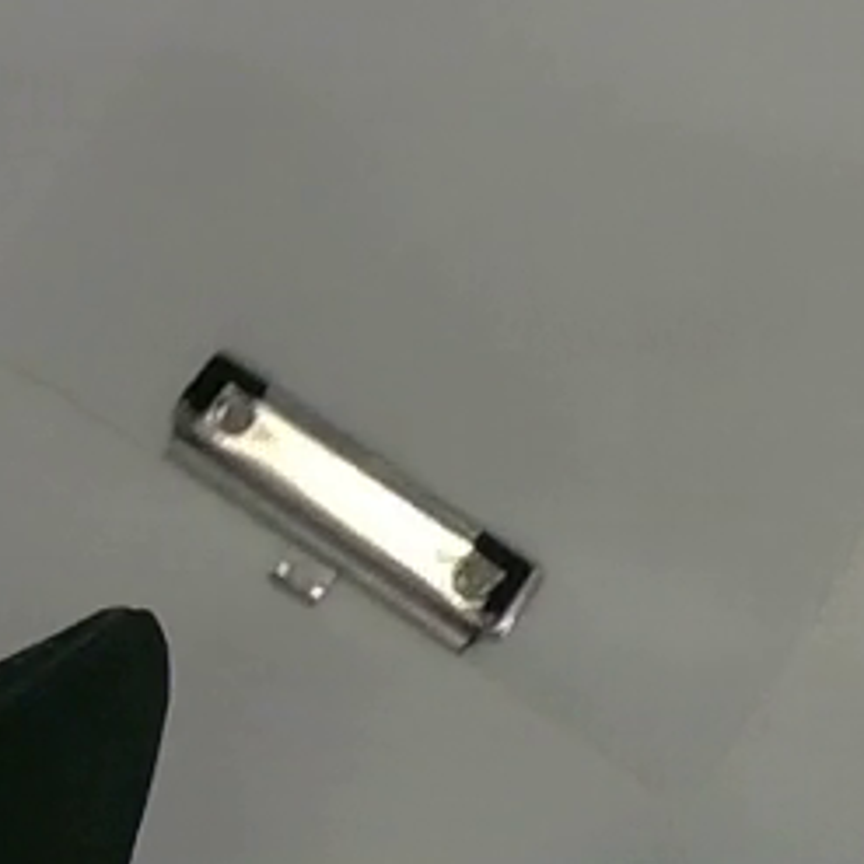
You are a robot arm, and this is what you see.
The shiny metal clip at (250, 438) is approximately 2.9 centimetres in width.
Measured along its longest side, the shiny metal clip at (250, 438) is about 10.1 centimetres.
